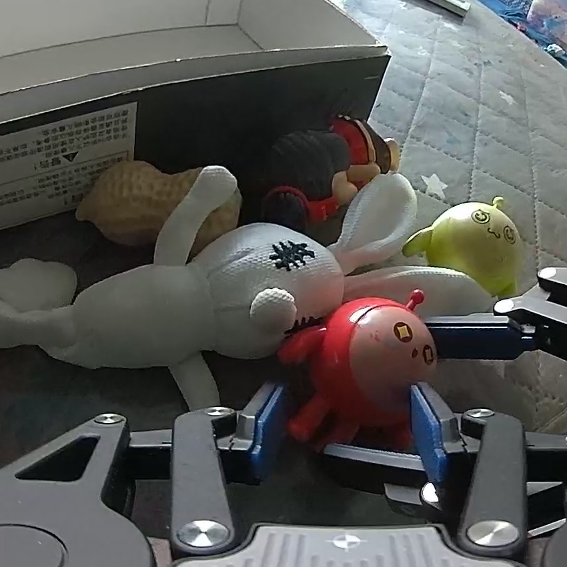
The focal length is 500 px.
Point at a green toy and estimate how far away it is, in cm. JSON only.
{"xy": [479, 243], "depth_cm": 22.4}
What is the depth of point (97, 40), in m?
0.307
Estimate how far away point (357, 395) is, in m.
0.160
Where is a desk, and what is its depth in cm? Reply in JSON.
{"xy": [513, 123], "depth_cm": 41.5}
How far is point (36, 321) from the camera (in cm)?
15.1
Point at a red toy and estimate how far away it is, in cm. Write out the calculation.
Pixel: (366, 357)
Endpoints: (349, 301), (366, 427)
Size in pixels = √((366 - 349)² + (427 - 301)²) = 127 px
Physical size ≈ 4.4 cm
Depth = focal length · physical size / size in pixels = 500 · 4.4 / 127 = 17.3 cm
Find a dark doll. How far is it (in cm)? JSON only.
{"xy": [319, 170], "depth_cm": 21.3}
